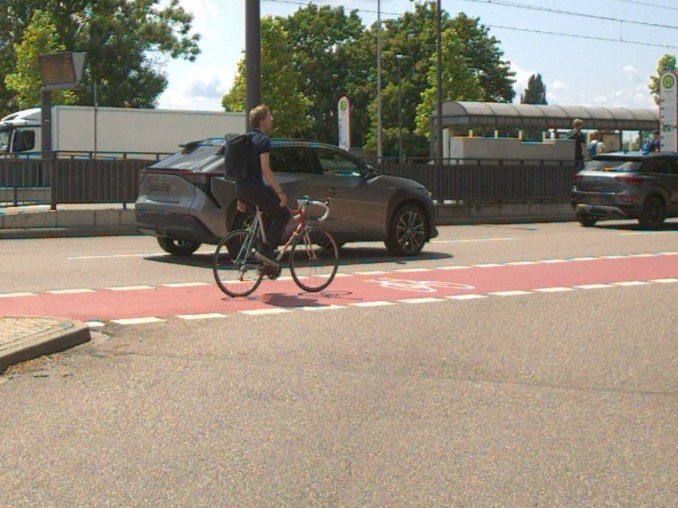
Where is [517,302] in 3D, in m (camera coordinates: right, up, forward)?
(1.84, -0.47, 13.63)

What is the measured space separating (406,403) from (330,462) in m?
1.53

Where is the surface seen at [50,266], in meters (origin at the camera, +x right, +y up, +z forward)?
(-3.66, -0.16, 16.21)

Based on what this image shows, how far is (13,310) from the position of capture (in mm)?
11997

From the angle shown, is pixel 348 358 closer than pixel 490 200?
Yes

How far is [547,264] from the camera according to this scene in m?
18.0

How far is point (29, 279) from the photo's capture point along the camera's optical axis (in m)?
14.5

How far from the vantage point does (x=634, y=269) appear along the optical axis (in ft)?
56.9

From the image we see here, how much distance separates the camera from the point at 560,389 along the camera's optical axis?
8778mm

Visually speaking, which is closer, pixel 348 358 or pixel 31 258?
pixel 348 358

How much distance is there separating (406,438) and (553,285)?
833 cm

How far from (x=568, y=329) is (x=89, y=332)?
425 centimetres

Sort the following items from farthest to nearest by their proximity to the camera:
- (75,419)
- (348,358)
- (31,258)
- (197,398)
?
1. (31,258)
2. (348,358)
3. (197,398)
4. (75,419)

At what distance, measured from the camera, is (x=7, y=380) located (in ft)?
28.2

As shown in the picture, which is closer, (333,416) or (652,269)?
(333,416)

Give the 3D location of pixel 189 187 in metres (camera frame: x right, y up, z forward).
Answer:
(-1.89, 0.80, 16.25)

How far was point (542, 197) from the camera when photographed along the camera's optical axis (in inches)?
1184

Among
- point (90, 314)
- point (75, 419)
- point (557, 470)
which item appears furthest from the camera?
point (90, 314)

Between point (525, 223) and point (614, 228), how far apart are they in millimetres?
2108

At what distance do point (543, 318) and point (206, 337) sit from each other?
349 cm

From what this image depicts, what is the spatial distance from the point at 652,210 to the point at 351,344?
58.9 feet

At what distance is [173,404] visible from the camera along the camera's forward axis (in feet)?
26.3

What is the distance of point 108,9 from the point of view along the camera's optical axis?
69.9 m
